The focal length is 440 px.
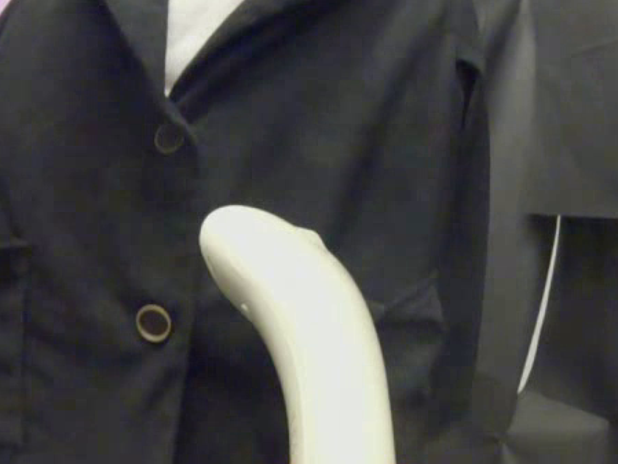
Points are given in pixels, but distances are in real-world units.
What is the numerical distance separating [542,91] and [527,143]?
13.3 cm

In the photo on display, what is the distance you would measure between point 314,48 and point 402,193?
0.139 metres

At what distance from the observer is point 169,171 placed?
10.39 inches

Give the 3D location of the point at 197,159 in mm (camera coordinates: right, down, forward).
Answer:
(-69, -53, 268)

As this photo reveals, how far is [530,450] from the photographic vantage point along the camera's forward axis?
0.678m

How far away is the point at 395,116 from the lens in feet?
1.012

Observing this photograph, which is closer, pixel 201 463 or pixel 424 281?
pixel 201 463

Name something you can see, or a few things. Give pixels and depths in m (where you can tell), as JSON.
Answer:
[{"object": "steamer", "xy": [320, 439]}, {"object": "jacket", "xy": [230, 193], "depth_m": 0.274}, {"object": "white shirt", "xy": [209, 0], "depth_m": 0.308}]

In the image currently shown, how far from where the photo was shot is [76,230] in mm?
246

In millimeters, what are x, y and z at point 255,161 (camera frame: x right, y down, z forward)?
(-35, -52, 282)

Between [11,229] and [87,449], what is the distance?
0.164 m

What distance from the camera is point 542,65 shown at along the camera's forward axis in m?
0.762

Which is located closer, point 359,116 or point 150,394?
point 150,394

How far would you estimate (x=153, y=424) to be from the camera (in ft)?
0.732

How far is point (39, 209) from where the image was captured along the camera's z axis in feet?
0.801

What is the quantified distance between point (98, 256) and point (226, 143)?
0.113 m

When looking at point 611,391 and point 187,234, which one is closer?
point 187,234

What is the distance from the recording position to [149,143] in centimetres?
26.6
